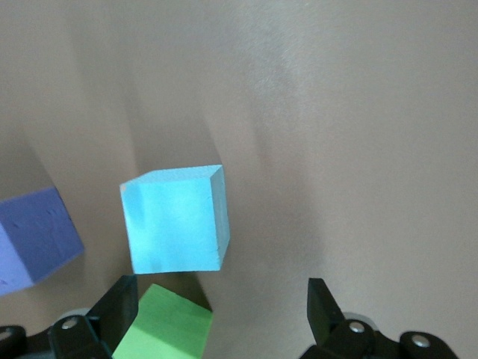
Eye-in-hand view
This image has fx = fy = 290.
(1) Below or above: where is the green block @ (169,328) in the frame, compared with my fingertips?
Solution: below
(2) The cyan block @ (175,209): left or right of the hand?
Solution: left
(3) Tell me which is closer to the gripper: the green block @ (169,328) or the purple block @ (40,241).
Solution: the green block
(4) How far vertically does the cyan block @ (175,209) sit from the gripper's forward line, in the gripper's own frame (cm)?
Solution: 4.4 cm up
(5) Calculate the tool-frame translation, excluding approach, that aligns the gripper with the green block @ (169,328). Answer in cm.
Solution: 4.4 cm left / 5.2 cm down
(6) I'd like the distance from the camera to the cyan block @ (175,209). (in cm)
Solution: 18.2 cm
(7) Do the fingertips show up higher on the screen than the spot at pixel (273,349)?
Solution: yes
